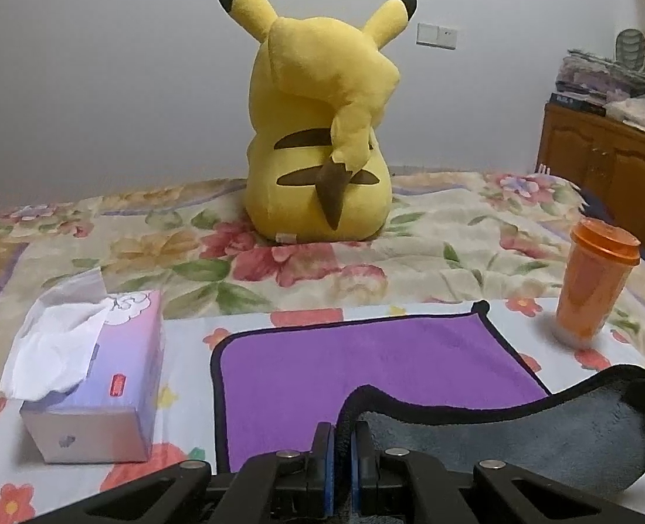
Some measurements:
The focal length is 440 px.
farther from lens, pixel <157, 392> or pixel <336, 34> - pixel <336, 34>
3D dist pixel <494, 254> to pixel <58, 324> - 62.5 centimetres
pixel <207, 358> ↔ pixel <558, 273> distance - 55.5 centimetres
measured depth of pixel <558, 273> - 63.7 centimetres
